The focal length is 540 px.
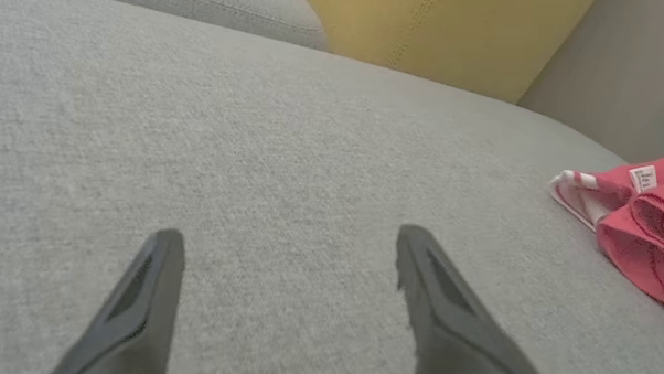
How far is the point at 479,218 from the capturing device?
0.252 meters

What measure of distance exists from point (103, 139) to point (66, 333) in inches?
3.02

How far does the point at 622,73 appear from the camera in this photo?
0.751 metres

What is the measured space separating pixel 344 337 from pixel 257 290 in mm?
27

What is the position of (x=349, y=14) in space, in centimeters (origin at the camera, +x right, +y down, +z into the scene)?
(2.1, -21.6, 68.7)

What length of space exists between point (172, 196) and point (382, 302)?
7.3 centimetres

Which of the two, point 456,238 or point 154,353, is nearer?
point 154,353

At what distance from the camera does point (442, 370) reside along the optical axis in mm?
80

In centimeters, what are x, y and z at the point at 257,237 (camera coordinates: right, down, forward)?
(-2.3, 1.6, 16.5)

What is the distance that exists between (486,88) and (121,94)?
2.134ft

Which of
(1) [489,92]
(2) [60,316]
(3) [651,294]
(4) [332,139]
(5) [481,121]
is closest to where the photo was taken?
(2) [60,316]

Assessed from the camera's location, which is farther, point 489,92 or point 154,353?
point 489,92

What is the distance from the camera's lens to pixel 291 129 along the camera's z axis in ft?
0.777

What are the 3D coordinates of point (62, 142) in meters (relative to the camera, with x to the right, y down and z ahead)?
(-0.081, -0.013, 0.157)

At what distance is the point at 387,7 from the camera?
649 millimetres

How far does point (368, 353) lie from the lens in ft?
0.490

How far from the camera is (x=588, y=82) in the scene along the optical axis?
0.782 metres

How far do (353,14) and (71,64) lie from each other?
0.526 m

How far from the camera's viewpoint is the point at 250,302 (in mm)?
143

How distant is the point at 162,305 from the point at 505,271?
0.555 ft

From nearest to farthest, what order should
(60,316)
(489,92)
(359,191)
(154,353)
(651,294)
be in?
(154,353) < (60,316) < (359,191) < (651,294) < (489,92)

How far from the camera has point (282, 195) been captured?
0.190 metres
